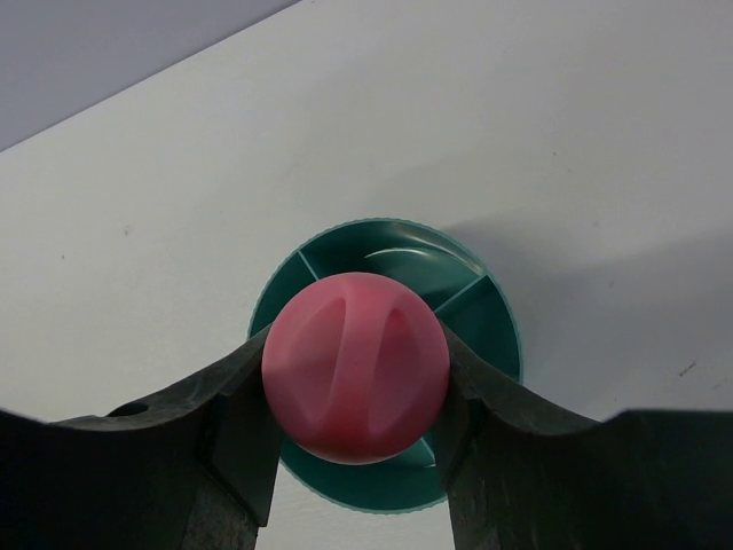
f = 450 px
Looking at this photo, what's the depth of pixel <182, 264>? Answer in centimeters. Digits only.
39.1
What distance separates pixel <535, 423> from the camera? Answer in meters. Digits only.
0.067
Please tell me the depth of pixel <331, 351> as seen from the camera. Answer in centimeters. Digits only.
10.1
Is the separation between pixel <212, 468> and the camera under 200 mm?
yes
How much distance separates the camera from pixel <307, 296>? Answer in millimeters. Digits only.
112
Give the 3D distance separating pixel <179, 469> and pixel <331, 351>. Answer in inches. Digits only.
1.7
